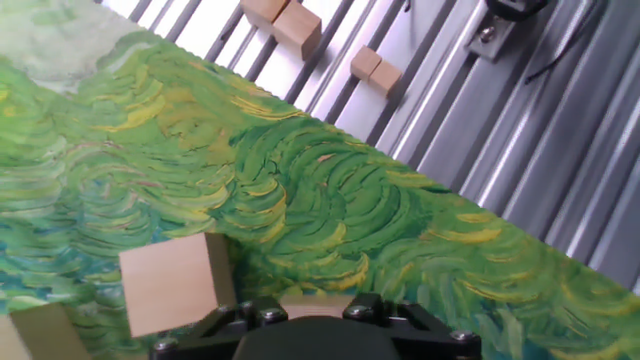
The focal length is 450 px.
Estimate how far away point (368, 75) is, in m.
0.373
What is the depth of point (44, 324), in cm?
33.3
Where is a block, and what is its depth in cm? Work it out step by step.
Position in the image: (176, 271)
Edges: (124, 294), (230, 272)
Size in the image = √((230 - 124)² + (294 - 272)²) = 108 px
True size ≈ 7.6 cm
Distance = focal length · true size / size in the image = 450 · 7.6 / 108 = 31.7 cm
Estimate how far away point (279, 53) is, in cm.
39.6
